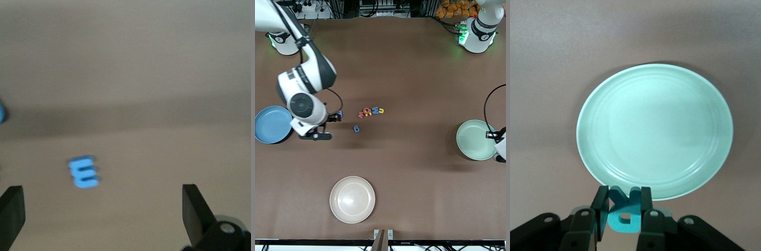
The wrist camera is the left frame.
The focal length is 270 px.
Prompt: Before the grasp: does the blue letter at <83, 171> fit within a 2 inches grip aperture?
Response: yes

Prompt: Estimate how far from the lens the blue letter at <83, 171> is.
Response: 28.9 centimeters

